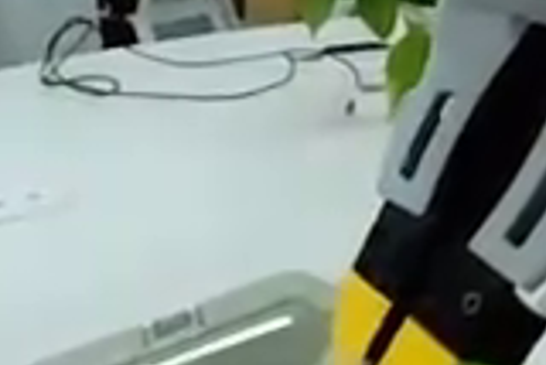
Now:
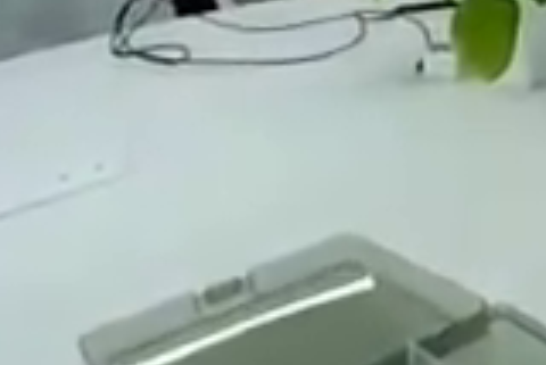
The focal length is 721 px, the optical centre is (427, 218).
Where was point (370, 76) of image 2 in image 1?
[301, 115]
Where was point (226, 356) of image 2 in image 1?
out of view
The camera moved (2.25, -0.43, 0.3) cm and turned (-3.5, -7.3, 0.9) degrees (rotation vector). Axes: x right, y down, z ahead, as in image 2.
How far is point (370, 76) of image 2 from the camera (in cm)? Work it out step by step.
Match in image 1: (301, 115)
Lens distortion: small
With the camera's turn undone = (301, 115) rotated by (3.5, 7.3, -0.9) degrees = (391, 73)
Shift in x = 391 - 370 = 21 px
Pixels from centre = 391 - 427 = -36 px
Depth = (focal length · move right - pixels from centre · move ahead) / shift = (721 · 2.25 - (-36) · 0.3) / 21 = (1622.25 - (-10.8)) / 21 = 1633.05 / 21 = 77.8 cm
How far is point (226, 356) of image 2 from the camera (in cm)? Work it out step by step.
Match in image 1: out of view, so can't triangulate
Depth by eye ≈ 31.3 cm
